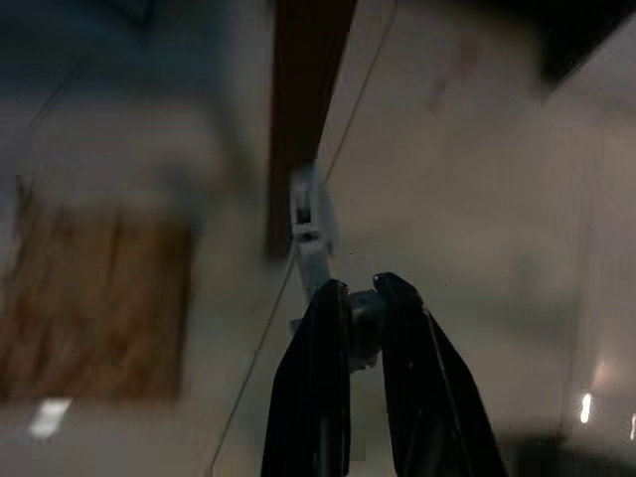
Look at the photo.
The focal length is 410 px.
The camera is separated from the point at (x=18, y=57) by 0.908 m.
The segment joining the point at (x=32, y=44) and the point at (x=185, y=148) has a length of 0.439 m.
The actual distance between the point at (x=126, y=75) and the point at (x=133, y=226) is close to 0.370 m.
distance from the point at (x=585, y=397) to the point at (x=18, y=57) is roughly 1.458 m
